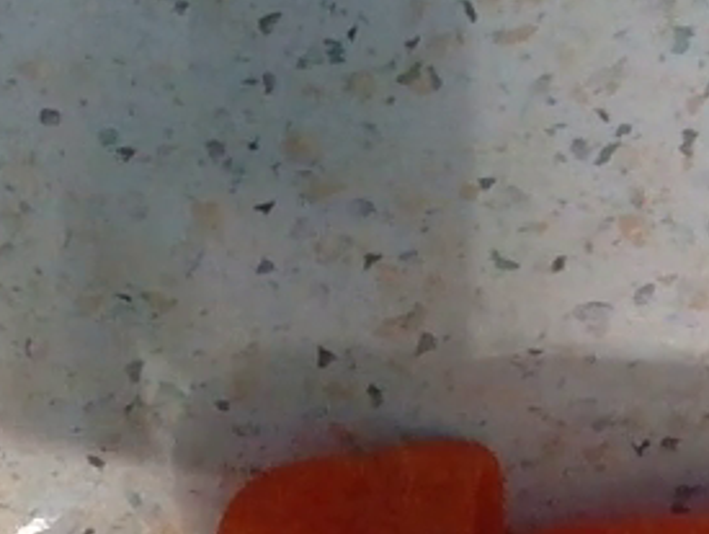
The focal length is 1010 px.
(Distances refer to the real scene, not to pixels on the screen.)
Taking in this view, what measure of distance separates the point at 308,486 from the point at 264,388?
11 mm

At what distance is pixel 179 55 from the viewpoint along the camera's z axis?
0.092 meters

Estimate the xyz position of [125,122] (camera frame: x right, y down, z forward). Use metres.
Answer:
(-0.022, -0.014, 0.094)

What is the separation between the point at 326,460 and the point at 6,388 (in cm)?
3.4

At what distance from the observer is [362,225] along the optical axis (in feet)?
0.323

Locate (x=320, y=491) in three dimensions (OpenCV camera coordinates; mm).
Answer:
(-4, 23, 103)

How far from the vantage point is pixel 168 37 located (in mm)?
92

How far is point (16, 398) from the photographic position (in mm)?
102

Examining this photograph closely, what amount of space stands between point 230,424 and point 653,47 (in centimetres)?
5.5

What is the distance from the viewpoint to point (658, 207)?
99 mm

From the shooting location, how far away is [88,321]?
0.328ft

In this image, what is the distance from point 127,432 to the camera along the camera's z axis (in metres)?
0.104

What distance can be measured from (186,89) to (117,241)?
0.017m

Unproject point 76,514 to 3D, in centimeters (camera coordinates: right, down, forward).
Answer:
(-3.0, 2.7, 10.7)

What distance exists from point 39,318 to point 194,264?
17 millimetres

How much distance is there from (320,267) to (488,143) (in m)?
0.020

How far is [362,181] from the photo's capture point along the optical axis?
3.82 inches

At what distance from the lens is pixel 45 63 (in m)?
0.092
